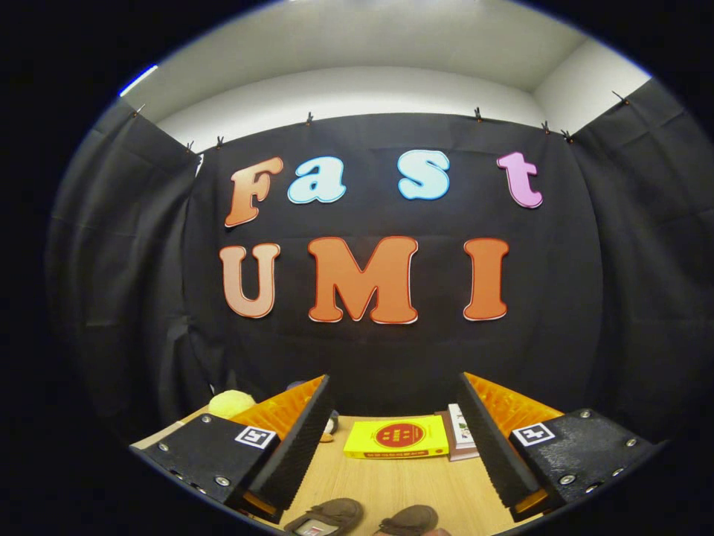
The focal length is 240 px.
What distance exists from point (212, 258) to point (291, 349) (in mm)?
653

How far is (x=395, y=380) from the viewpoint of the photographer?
2.545 ft

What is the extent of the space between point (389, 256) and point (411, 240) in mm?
102

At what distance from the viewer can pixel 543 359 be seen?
0.684 metres

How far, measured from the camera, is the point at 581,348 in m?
0.646

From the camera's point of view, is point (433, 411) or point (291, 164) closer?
point (433, 411)

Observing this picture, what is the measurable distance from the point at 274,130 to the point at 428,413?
168.7 cm

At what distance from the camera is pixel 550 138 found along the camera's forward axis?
785mm

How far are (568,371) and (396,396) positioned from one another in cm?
75.3

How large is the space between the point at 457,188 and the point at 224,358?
1.380 m

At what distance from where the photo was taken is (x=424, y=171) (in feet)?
2.873

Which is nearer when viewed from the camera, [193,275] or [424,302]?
[424,302]

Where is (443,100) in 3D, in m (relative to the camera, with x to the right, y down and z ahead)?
(0.451, -1.159, 1.056)

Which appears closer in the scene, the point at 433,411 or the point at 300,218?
the point at 433,411

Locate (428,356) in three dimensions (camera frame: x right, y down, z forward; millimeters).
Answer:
(238, 352, 770)

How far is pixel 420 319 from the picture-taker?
0.799 metres

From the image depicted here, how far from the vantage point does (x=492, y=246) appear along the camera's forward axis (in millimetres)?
784

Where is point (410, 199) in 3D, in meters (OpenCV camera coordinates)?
(0.192, -0.296, 0.869)

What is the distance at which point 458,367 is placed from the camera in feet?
2.428

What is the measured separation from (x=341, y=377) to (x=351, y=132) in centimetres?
119.4

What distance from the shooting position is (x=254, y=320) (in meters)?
0.965
